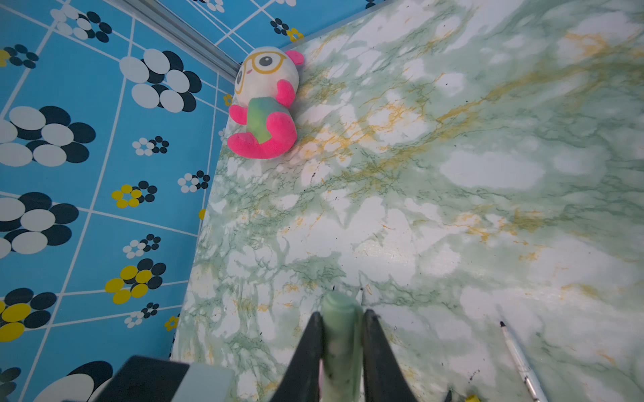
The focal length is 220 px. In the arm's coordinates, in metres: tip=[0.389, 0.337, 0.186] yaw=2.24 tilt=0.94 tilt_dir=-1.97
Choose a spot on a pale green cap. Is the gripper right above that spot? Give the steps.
Pale green cap: pixel (339, 331)
Spot straight below the gripper: (337, 322)
Gap right in the image ≈ 0.008 m
Gap up in the image ≈ -0.001 m
Image right, in the arm's axes = (cos(yaw), sin(yaw)) = (cos(2.24), sin(2.24)) = (-0.620, 0.784)
Image up, in the arm's axes = (-sin(yaw), cos(yaw)) = (-0.784, -0.620)
Move = gap right · image right + gap up · image up = 0.008 · (-0.620, 0.784) + (-0.001) · (-0.784, -0.620) = (-0.004, 0.007) m
Target = tip + move = (0.389, 0.337) + (-0.004, 0.007) = (0.385, 0.344) m
Length of the move = √((-0.004)² + 0.007²) = 0.008 m
Lined up (within 0.02 m)? 0.008 < 0.02, so yes
